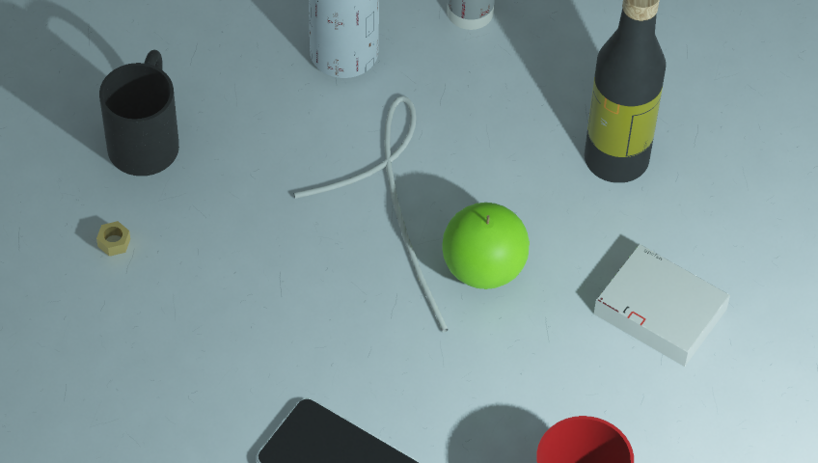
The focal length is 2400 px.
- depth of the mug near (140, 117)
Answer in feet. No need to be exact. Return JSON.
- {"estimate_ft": 7}
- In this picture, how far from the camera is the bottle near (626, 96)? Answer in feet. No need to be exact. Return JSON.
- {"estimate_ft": 7}
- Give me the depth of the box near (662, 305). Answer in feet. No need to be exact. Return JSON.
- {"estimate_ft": 7}
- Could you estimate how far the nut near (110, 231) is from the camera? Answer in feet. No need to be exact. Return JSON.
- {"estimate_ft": 7}
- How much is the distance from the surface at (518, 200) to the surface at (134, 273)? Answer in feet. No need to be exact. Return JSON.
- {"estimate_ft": 1}
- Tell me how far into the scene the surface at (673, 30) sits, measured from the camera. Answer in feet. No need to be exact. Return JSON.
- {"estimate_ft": 7}
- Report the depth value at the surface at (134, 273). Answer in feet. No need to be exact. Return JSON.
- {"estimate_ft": 7}
